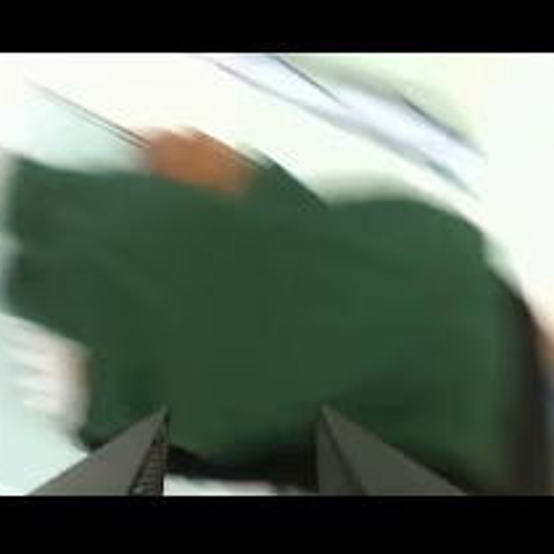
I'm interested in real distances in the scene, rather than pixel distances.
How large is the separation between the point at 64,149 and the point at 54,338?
6.56 inches

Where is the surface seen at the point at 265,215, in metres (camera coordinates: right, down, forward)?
(-0.009, -0.047, 0.465)

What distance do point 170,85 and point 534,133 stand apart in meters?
0.30

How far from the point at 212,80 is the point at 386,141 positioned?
6.11 inches

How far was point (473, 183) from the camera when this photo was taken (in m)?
0.50

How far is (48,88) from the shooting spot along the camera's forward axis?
0.53 m

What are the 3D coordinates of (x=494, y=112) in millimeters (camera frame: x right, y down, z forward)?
(173, -131, 503)

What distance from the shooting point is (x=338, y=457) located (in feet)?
0.53

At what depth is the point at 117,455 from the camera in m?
0.15

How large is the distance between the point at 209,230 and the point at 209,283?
42 millimetres

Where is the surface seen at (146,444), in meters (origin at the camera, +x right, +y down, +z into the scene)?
(-0.035, 0.045, 0.158)

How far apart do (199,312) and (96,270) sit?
0.320 ft

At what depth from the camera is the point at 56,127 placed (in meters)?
0.53

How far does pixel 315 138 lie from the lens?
512 mm

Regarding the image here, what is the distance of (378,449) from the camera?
158 mm

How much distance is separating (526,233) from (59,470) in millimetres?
436

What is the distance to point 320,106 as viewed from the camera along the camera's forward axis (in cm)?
51.3

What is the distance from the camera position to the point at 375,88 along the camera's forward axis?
51.0 centimetres
